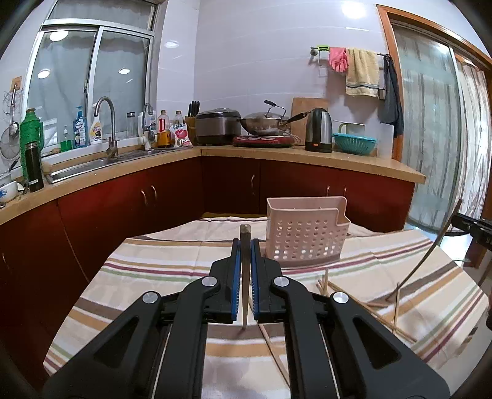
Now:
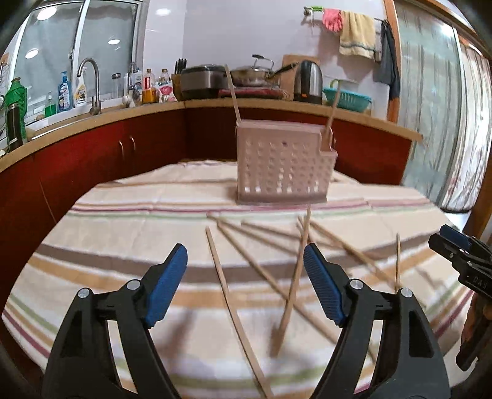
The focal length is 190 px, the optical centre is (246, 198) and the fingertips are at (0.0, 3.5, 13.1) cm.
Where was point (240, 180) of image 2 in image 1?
[269, 249]
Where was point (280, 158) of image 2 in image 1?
[304, 233]
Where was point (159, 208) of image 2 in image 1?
[199, 273]
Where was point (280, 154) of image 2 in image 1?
[305, 229]
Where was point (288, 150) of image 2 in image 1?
[311, 226]
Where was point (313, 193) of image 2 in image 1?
[329, 255]
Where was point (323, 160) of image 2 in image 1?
[339, 230]
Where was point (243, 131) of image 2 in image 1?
[275, 213]
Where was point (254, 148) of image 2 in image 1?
[283, 226]
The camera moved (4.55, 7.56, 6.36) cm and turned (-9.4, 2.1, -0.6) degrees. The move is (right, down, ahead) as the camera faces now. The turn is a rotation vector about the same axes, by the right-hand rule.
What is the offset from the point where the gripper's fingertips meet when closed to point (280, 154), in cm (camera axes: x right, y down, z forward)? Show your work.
Same point in image 1: (305, 229)
Lens distortion: too large to triangulate
Depth by eye ≈ 29.9 cm
Right of the camera ≈ 5.6 cm
Down from the camera ≈ -7.1 cm
Offset = (right, down, depth) - fingertips = (5.6, -7.1, 29.9) - (0.0, 3.5, 13.1) = (5.6, -10.6, 16.8) cm
Between the fingers? no
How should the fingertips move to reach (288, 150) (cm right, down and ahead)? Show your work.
Same point in image 1: (311, 226)
Lens distortion: too large to triangulate
Depth by eye ≈ 29.7 cm
Right of the camera ≈ 6.9 cm
Down from the camera ≈ -7.8 cm
Offset = (right, down, depth) - fingertips = (6.9, -7.8, 29.7) - (0.0, 3.5, 13.1) = (6.9, -11.3, 16.6) cm
Between the fingers? no
